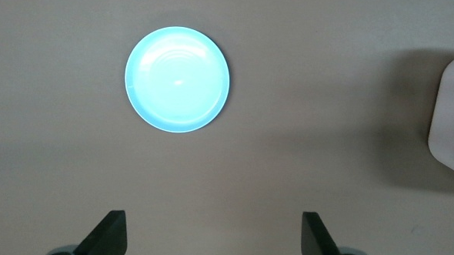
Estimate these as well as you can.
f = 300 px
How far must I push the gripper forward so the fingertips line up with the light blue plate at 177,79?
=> 14.9 inches
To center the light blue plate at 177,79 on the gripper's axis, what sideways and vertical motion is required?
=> 3.5 inches to the left / 3.7 inches up
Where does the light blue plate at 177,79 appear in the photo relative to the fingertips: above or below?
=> above
